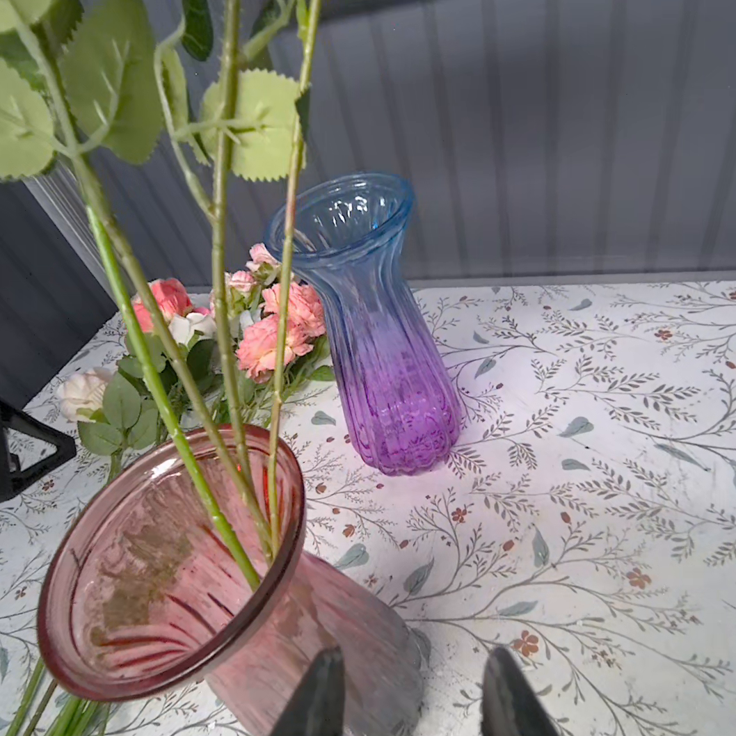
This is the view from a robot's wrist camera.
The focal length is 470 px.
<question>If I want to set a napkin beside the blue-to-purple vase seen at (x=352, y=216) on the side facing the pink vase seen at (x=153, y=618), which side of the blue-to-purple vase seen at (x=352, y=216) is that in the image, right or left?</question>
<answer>Left</answer>
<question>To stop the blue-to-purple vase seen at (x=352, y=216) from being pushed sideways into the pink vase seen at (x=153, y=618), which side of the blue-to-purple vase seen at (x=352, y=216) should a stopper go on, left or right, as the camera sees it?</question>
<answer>Left</answer>
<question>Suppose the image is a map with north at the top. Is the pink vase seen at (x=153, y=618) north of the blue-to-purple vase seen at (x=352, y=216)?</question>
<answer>No</answer>
